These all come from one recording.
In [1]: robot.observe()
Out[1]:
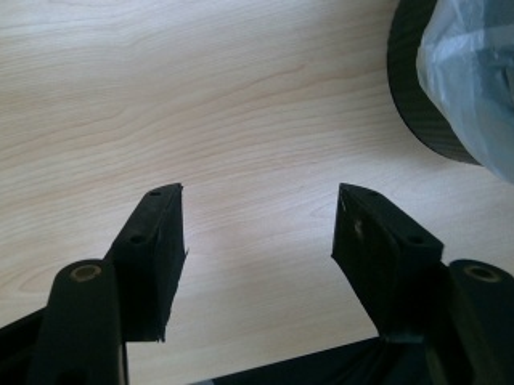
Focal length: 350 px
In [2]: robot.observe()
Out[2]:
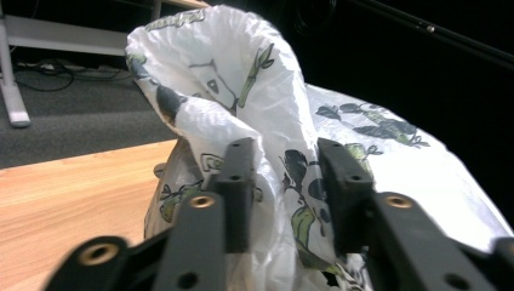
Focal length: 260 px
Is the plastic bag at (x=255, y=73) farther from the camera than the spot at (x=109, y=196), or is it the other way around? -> spot at (x=109, y=196)
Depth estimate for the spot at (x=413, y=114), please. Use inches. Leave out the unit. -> 40.6
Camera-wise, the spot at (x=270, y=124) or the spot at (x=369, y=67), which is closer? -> spot at (x=270, y=124)
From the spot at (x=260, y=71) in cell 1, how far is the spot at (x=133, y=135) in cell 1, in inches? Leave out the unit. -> 4.8
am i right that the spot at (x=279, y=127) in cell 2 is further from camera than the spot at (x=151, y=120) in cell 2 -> no
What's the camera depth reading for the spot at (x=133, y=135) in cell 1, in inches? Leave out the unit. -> 11.4
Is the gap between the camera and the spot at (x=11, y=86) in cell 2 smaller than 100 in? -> yes
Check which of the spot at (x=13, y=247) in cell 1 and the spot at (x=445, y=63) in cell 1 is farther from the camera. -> spot at (x=13, y=247) in cell 1
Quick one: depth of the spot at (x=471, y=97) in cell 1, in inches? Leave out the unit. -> 7.7
